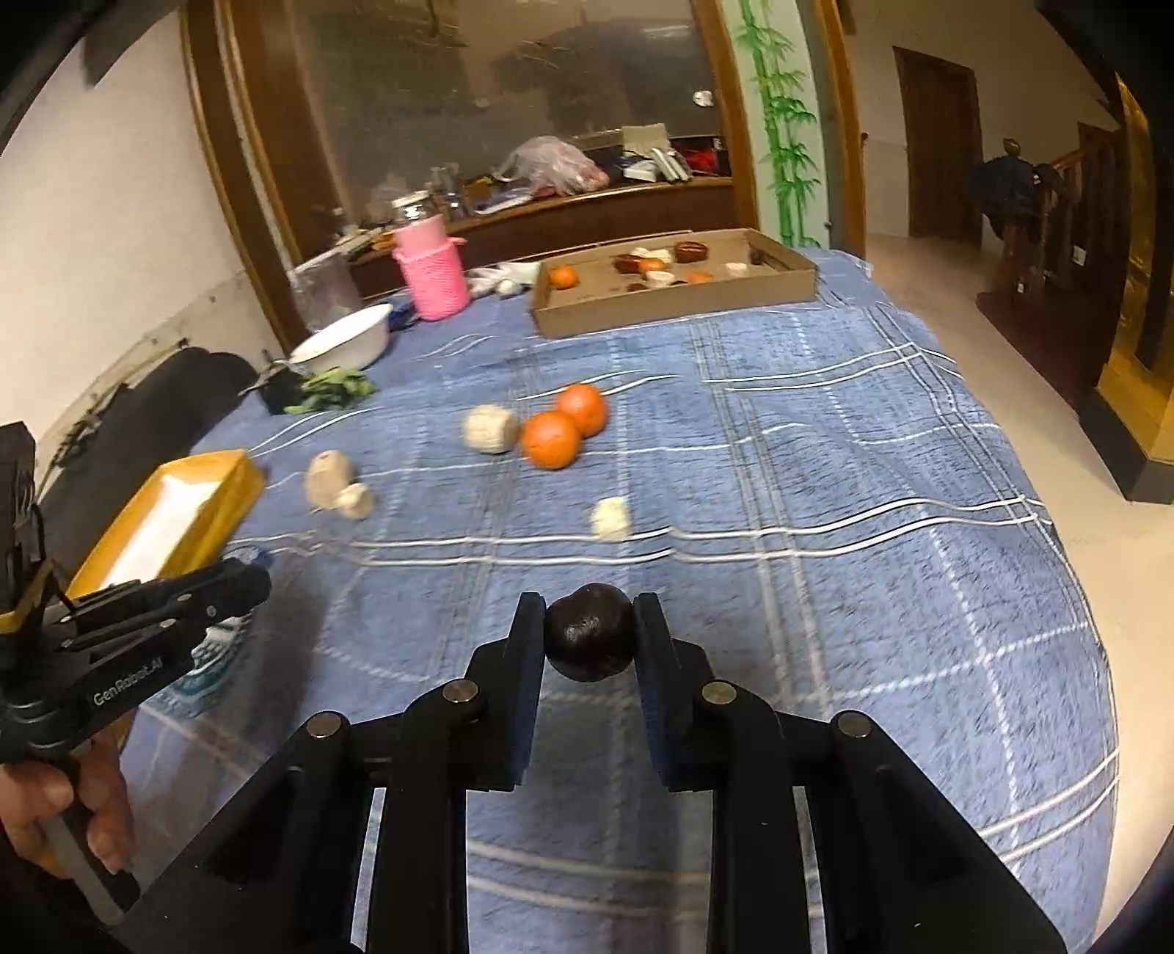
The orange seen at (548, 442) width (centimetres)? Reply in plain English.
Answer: Just about 3.5 cm.
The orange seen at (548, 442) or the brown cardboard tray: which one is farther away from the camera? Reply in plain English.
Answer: The brown cardboard tray, by depth.
